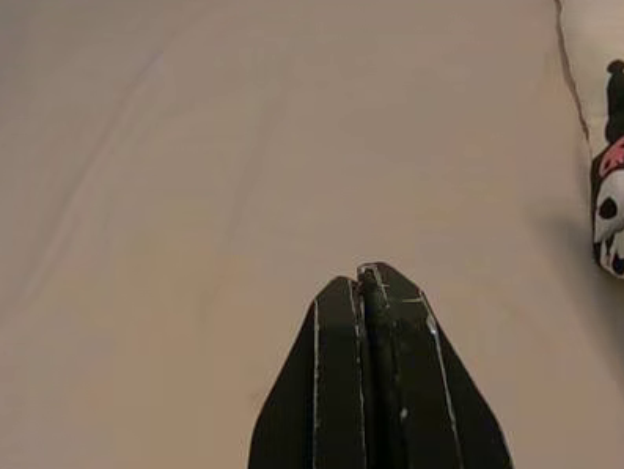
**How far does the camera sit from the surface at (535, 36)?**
72.0 cm, roughly.

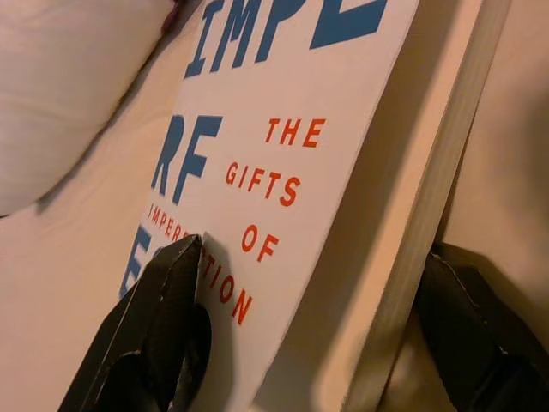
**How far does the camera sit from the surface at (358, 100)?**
8.0 cm, roughly.

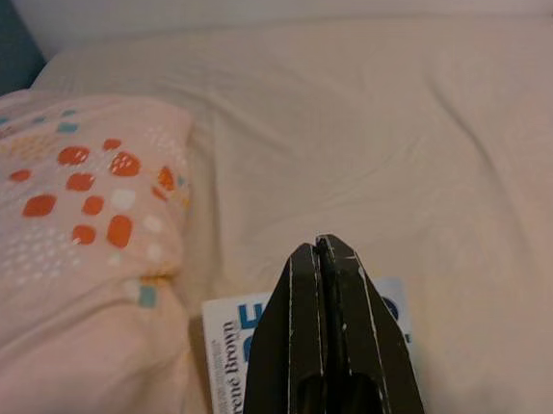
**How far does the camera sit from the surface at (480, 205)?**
49.9 cm, roughly.

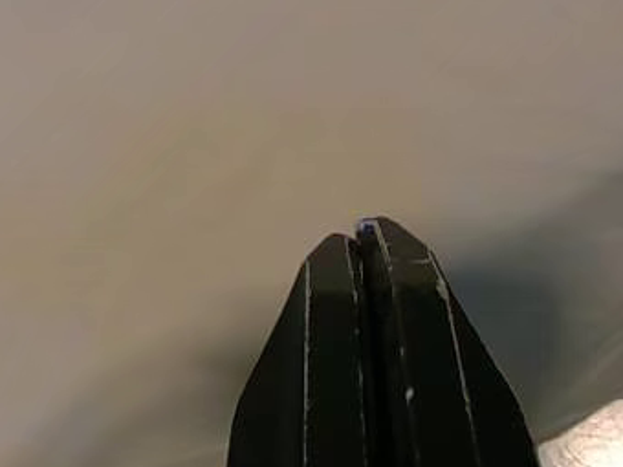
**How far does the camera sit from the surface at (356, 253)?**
9.6 cm, roughly.

